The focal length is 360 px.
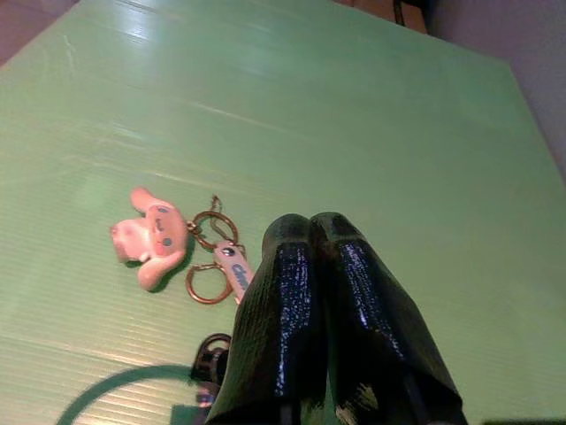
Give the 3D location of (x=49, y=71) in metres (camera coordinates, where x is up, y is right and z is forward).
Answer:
(0.095, -0.162, 0.245)

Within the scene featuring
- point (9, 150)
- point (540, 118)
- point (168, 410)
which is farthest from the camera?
point (540, 118)

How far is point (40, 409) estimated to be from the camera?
0.462 ft

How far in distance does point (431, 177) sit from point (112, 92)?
0.807ft

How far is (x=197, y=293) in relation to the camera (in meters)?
0.181

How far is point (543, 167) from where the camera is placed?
13.12 inches

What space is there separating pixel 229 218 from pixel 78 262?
0.081 m

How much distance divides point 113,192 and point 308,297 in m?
0.174

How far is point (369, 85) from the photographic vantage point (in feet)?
1.113

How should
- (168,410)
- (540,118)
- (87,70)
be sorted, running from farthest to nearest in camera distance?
(540,118), (87,70), (168,410)

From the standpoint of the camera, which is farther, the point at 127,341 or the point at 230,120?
the point at 230,120

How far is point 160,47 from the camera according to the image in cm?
29.2

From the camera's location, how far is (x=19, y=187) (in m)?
0.191

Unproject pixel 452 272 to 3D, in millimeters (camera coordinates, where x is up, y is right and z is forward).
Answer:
(-41, 110, 233)

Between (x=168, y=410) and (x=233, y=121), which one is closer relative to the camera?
(x=168, y=410)

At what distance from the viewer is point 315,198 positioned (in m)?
0.239

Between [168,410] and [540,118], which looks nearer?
[168,410]

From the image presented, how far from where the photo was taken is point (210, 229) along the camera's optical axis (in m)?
0.203

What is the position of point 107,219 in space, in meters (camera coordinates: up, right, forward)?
(-0.005, -0.095, 0.193)

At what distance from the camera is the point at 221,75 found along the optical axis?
0.290 m

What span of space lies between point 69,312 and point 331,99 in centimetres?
24.8

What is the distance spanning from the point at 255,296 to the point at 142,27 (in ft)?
1.019
